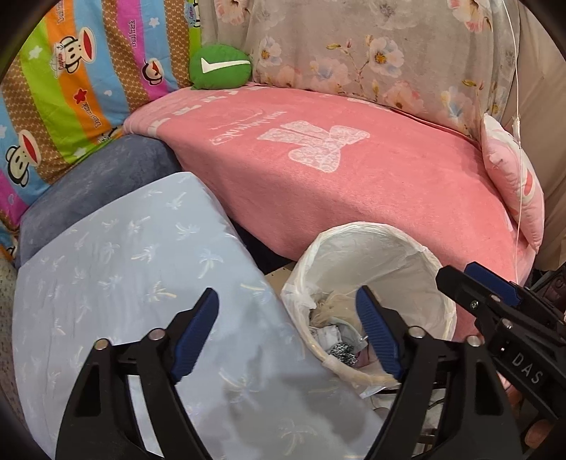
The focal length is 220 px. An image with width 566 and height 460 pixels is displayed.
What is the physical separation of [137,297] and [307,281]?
26.5 cm

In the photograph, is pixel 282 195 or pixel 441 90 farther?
pixel 441 90

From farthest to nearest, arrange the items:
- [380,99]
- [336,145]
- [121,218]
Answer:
1. [380,99]
2. [336,145]
3. [121,218]

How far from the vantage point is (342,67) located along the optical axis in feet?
2.38

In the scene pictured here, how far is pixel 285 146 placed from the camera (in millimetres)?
453

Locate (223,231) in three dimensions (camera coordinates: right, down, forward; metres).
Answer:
(-0.107, 0.000, 0.350)

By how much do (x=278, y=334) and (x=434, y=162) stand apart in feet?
1.80

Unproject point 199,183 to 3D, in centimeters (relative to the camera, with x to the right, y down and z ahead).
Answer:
(-19.9, -10.8, 45.2)

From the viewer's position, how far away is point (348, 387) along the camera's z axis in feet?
0.64

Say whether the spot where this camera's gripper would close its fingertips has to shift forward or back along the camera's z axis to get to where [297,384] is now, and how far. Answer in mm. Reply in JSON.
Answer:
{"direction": "forward", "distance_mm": 69}

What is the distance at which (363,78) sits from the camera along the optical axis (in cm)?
71.8

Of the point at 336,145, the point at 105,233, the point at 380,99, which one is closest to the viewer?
the point at 105,233

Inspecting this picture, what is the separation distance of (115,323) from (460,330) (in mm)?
640

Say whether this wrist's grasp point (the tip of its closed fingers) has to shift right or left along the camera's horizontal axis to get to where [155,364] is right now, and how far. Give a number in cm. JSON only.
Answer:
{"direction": "left", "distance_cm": 4.5}

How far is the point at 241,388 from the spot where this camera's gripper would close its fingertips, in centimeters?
16.3

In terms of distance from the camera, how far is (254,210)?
1.709 feet

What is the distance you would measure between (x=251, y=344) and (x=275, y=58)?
116.1 cm

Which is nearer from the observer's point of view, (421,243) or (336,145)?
(421,243)

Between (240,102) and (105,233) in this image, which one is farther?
(240,102)

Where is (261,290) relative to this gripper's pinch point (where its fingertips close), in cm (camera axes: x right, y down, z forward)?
(-3.5, 4.4, 15.1)

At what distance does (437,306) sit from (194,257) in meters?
0.39

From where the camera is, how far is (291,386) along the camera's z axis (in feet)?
0.65

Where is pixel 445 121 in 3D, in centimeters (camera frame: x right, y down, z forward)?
(63.8, -44.3, 62.6)

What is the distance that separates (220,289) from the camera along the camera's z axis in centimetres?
27.9

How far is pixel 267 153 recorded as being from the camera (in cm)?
43.6

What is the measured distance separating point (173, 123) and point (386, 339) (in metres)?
0.80

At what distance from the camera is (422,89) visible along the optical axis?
594 millimetres
